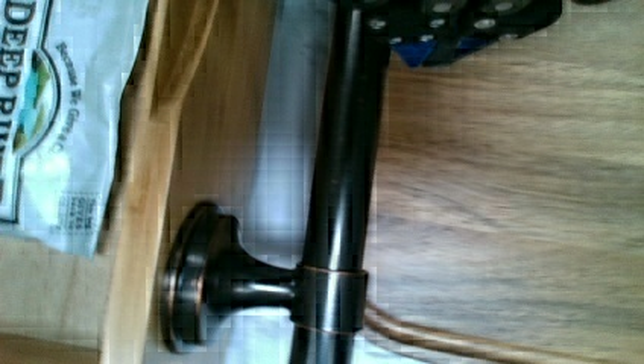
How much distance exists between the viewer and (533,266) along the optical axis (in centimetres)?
22.3

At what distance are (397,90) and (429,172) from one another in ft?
0.146

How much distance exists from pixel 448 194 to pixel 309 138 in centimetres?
7.5

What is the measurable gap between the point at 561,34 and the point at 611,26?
0.95 inches

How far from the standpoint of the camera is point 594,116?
22.6 centimetres

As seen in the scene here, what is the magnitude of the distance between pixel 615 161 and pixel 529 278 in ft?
0.227

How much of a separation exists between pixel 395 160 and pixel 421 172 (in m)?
0.014

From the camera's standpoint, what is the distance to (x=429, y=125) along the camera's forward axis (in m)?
0.233

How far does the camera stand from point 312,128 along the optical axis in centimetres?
24.0

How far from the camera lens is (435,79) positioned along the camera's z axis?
9.26 inches

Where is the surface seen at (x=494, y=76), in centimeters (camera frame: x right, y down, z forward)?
(8.1, -5.0, 23.2)

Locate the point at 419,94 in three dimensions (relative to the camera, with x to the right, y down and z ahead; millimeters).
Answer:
(46, -41, 235)

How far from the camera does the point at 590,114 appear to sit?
0.744 ft

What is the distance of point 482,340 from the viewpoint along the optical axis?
221mm

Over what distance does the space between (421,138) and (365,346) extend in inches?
4.12

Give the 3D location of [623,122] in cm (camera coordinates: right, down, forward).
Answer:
(14.1, -2.6, 22.5)

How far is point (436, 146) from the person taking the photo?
232mm

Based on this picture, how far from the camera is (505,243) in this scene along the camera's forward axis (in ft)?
0.736
